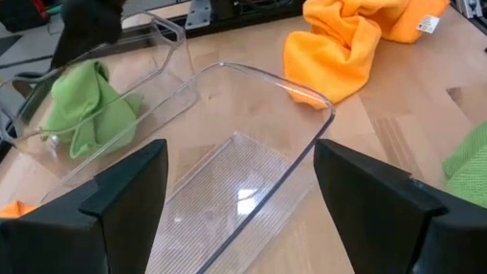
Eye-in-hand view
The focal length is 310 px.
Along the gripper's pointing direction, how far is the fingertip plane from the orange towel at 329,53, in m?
0.313 meters

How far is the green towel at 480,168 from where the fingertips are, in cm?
21.5 centimeters

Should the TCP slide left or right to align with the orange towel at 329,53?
right

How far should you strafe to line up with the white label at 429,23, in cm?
right: 28.0 centimeters

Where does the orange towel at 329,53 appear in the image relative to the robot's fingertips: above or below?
above

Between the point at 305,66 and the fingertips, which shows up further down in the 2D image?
the fingertips

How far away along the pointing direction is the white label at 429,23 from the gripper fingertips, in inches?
13.1 inches

